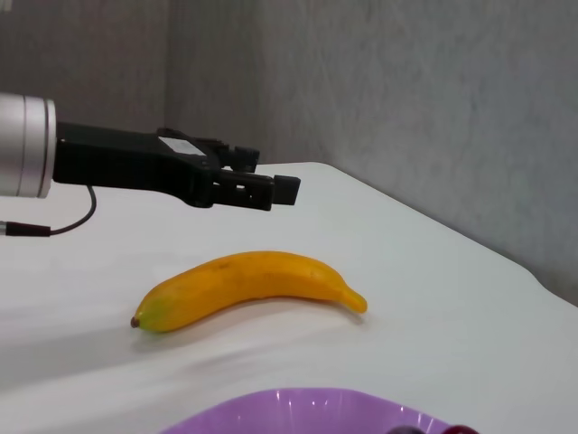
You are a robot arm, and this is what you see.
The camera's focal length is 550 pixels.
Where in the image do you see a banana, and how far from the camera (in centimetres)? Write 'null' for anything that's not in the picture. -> (245, 285), 47.1cm
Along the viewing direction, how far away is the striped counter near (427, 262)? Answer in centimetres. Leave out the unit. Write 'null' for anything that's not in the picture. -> null
